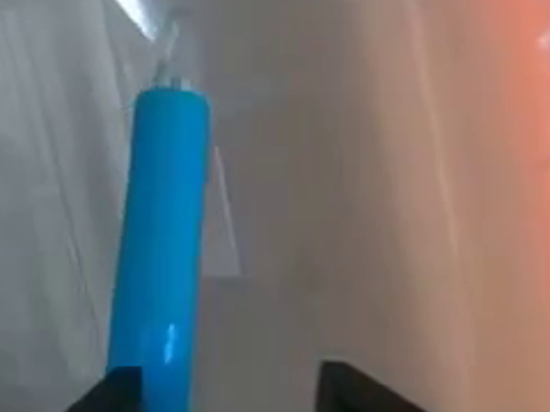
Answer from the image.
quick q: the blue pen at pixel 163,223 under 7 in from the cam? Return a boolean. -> true
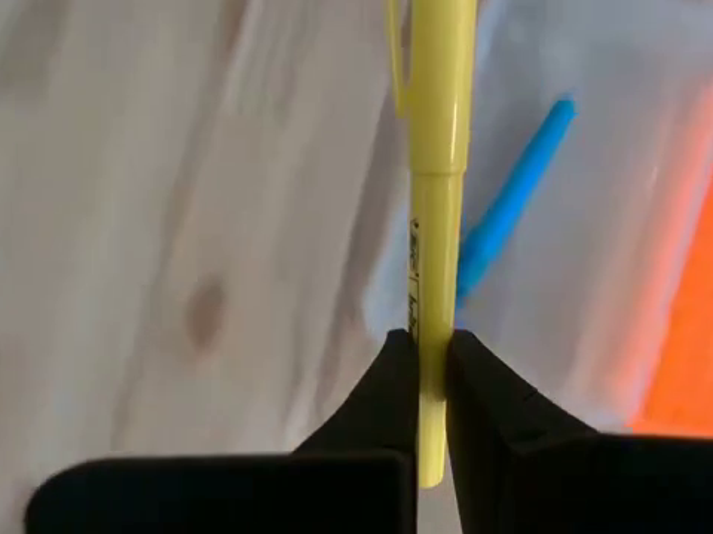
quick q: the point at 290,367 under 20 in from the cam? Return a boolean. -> true
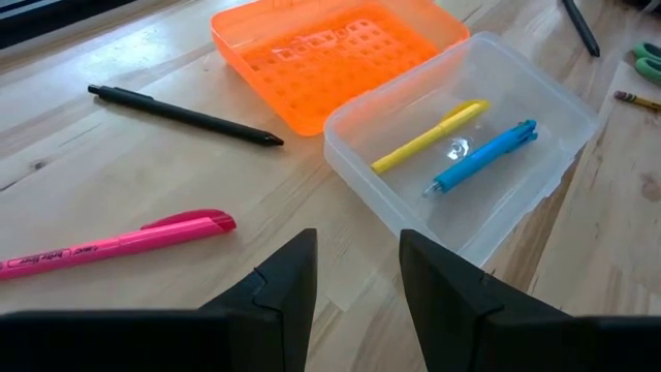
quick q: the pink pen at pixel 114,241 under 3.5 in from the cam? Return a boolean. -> false
